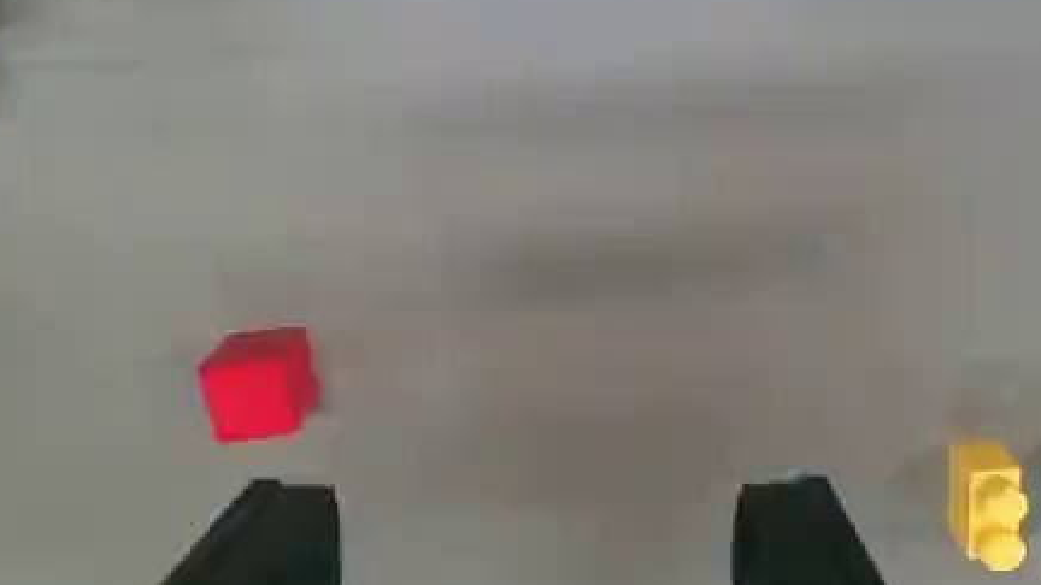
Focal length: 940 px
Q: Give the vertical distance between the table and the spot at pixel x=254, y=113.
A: 0.0 inches
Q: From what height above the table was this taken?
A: 21.3 inches
